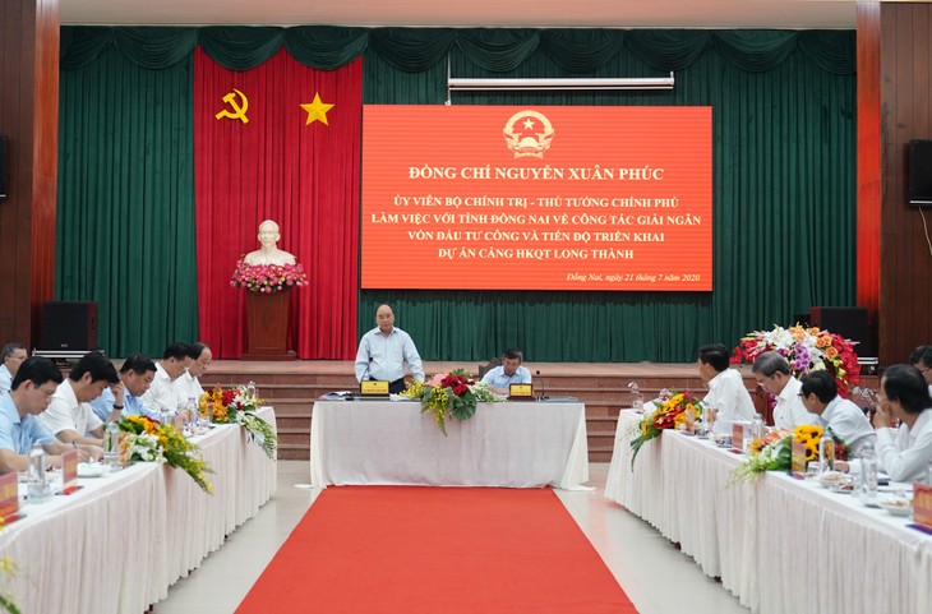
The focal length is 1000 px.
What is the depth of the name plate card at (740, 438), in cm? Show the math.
Edges: (739, 421), (738, 451)
Real span ~ 14.9 cm
Apparent span = sqrt((739 - 738)**2 + (451 - 421)**2) = 30 px
Depth = focal length * real span / apparent span = 1000 * 14.9 / 30 = 496.7 cm
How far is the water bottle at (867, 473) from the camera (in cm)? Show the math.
Edges: (865, 442), (869, 505)
Real span ~ 22.3 cm
Apparent span = sqrt((869 - 865)**2 + (505 - 442)**2) = 63 px
Depth = focal length * real span / apparent span = 1000 * 22.3 / 63 = 354.0 cm
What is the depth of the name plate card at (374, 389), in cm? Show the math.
Edges: (359, 388), (389, 388)
Real span ~ 24.0 cm
Apparent span = 389 - 359 = 30 px
Depth = focal length * real span / apparent span = 1000 * 24.0 / 30 = 800.0 cm
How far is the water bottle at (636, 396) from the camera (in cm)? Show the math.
Edges: (633, 381), (638, 410)
Real span ~ 21.7 cm
Apparent span = sqrt((638 - 633)**2 + (410 - 381)**2) = 29 px
Depth = focal length * real span / apparent span = 1000 * 21.7 / 29 = 748.3 cm
